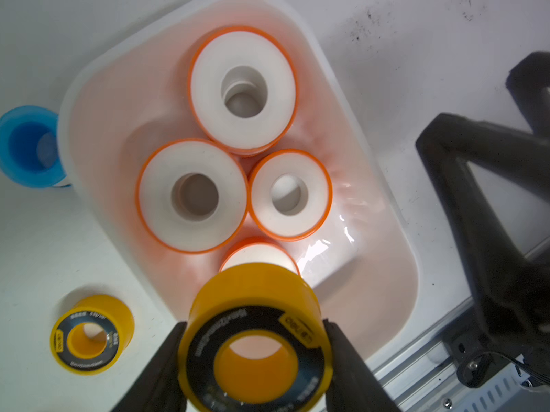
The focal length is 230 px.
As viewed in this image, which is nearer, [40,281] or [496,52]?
[40,281]

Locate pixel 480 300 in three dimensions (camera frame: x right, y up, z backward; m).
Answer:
(0.079, -0.034, -0.093)

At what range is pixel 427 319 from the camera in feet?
0.831

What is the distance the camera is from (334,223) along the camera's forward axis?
218 mm

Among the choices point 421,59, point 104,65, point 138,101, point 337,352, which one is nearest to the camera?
point 337,352

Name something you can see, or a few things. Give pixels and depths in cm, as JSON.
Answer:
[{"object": "held yellow roll", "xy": [253, 292], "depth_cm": 7.3}]

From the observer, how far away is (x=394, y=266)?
0.603 feet

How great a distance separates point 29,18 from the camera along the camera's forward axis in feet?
0.547

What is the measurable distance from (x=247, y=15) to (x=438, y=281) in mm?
284

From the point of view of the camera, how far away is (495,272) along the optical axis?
94 mm

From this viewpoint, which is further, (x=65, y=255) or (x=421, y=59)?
(x=421, y=59)

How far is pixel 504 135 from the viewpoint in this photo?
7.8 cm

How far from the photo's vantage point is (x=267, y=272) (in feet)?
0.271

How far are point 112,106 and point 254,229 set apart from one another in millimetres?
131

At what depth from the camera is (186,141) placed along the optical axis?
14.2 centimetres

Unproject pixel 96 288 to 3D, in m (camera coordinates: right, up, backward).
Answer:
(-0.154, -0.066, -0.193)

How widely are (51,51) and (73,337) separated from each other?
0.212 meters

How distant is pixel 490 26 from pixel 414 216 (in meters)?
0.187
